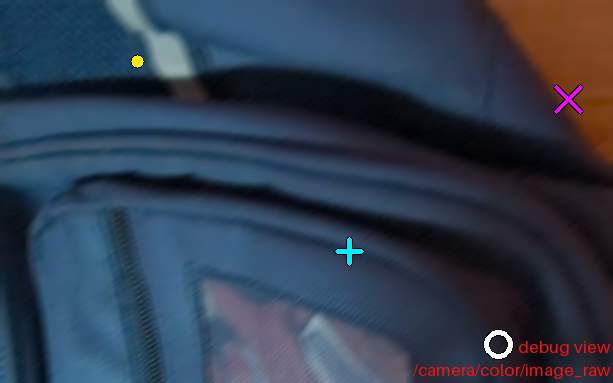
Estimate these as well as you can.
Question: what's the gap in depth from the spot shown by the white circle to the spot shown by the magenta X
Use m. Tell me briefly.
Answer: 0.032 m, approximately.

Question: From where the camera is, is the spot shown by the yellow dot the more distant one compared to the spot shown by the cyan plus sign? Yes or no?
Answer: Yes

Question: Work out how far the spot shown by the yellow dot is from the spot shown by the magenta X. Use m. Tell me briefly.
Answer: Around 0.116 m.

